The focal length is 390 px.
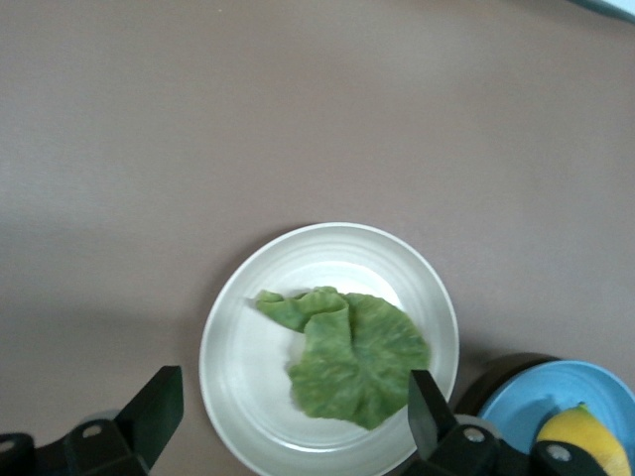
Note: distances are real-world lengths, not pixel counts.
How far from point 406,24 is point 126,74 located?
9.03 inches

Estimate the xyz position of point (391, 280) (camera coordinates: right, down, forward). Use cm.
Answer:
(5.8, 3.1, 31.3)

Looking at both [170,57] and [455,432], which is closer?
[455,432]

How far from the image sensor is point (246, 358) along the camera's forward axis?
0.285 meters

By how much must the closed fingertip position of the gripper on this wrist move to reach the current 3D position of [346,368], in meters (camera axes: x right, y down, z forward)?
(0.030, 0.034, 0.128)

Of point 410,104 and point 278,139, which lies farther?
point 410,104

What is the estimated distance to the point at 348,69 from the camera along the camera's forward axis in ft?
1.032

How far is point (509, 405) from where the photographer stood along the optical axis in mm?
328

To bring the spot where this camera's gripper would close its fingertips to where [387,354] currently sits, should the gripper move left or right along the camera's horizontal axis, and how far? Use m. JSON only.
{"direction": "right", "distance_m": 0.064}

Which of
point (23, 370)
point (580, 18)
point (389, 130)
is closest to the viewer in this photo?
point (23, 370)

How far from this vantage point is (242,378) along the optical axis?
28.3 cm

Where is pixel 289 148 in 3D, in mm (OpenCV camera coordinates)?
(-25, -74, 302)

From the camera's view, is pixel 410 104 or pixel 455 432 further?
pixel 410 104

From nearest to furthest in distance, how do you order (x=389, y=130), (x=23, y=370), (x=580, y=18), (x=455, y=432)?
1. (x=455, y=432)
2. (x=23, y=370)
3. (x=389, y=130)
4. (x=580, y=18)

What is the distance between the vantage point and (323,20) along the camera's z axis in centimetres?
31.0

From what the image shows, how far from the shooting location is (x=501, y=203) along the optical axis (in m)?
0.347

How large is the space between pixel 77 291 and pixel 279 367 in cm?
15.4

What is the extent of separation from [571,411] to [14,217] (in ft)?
1.547

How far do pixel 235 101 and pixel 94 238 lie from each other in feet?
0.469

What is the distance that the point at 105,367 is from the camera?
0.270 meters

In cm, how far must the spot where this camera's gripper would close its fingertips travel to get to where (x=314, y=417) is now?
14.7

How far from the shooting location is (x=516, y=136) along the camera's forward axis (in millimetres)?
352

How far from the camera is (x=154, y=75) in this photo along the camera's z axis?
28.0 cm

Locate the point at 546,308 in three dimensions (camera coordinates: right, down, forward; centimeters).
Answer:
(21.1, 6.2, 35.7)

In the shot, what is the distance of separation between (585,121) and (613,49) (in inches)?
3.20

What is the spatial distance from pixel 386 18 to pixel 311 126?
0.117 metres

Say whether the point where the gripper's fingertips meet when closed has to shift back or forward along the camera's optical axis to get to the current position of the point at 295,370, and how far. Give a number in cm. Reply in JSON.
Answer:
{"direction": "forward", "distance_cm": 12.6}
